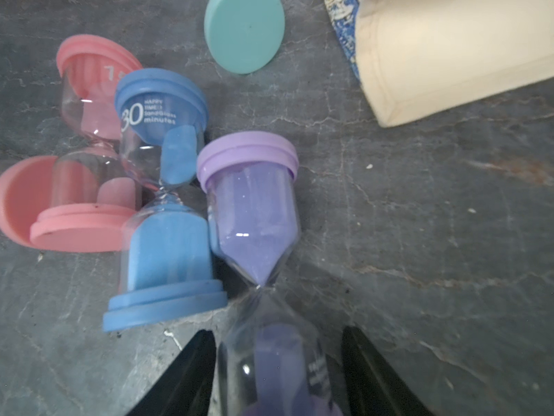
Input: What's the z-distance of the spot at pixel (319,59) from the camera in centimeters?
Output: 13.9
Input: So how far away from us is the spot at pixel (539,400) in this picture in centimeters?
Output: 8.2
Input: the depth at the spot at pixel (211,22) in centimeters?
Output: 11.5
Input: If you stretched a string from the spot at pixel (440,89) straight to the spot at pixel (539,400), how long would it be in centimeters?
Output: 12.5
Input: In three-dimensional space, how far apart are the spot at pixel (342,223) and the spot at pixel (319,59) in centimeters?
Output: 9.5
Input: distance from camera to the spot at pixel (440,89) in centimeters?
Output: 11.6
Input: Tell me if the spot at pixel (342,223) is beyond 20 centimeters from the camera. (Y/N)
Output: N
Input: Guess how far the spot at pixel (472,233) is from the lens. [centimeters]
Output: 10.0
